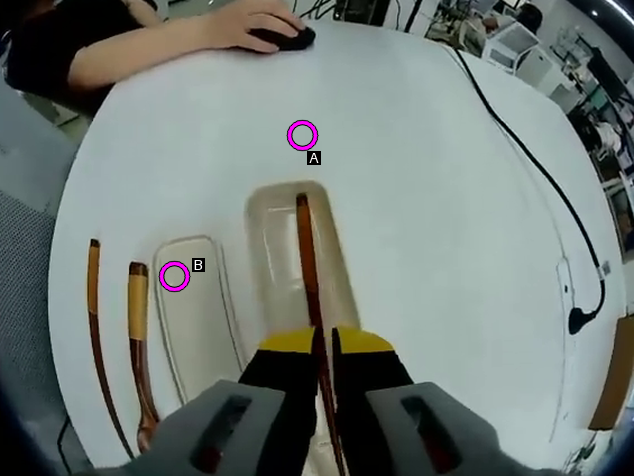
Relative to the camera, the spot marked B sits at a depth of 14.0 cm.
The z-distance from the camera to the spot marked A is 18.6 cm.
